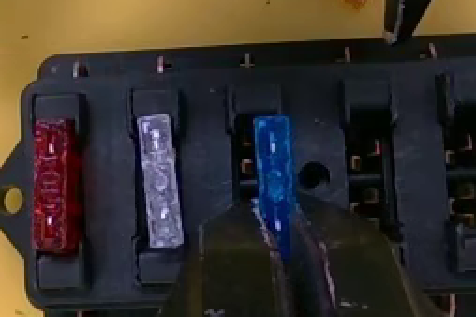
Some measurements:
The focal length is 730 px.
| the red fuse at (55, 188) actual length | 19 mm |
| the grey fuse at (156, 181) range from camera | 107 mm |
| depth at the blue fuse at (270, 162) | 102 mm |
